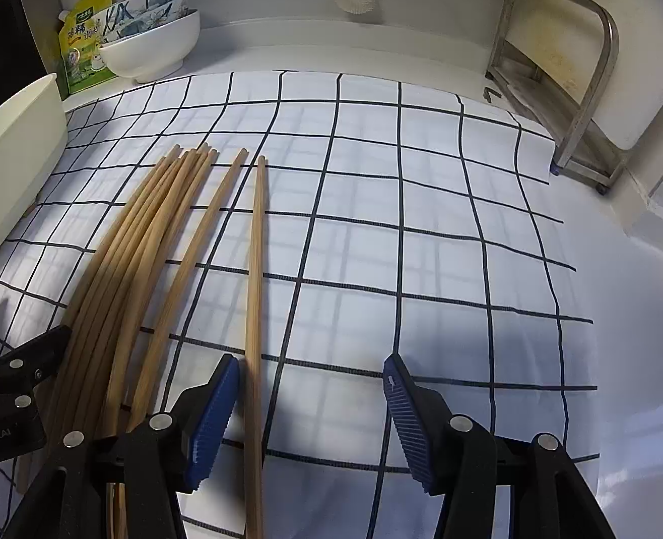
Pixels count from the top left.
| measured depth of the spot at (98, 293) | 129 millimeters |
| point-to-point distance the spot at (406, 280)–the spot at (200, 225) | 111 millimeters |
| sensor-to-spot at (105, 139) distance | 215 millimeters |
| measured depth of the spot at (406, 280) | 146 millimeters |
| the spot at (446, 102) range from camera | 198 millimeters |
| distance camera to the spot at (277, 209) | 167 millimeters |
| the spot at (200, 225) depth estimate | 156 millimeters |
